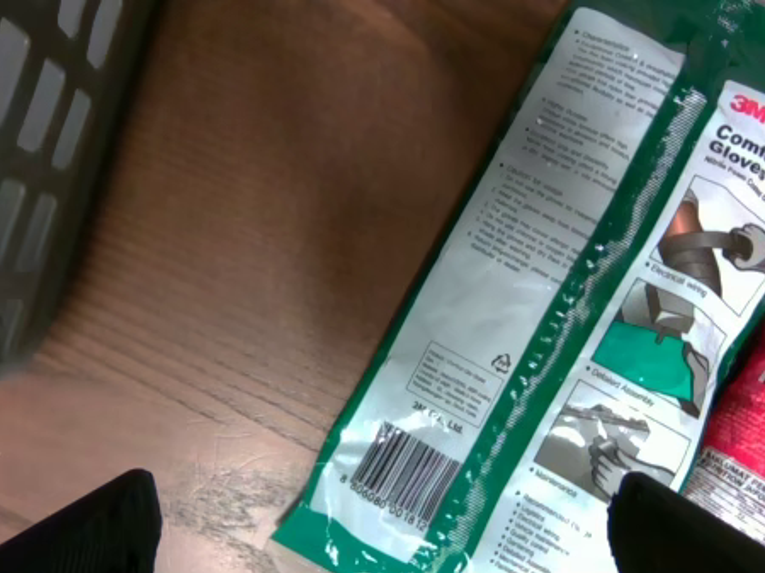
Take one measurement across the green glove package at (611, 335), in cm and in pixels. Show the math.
True size ~ 12.5 cm
Opposite edges: (440, 243), (714, 390)
Size in the image = sqrt((714 - 440)**2 + (390 - 243)**2) = 311 px
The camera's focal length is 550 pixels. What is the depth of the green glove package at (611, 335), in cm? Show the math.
Distance = focal length * true size / size in the image = 550 * 12.5 / 311 = 22.1 cm
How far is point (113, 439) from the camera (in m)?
0.23
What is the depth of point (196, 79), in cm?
23.2
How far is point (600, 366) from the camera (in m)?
0.22
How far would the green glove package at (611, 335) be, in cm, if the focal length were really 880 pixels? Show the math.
Distance = focal length * true size / size in the image = 880 * 12.5 / 311 = 35.4 cm
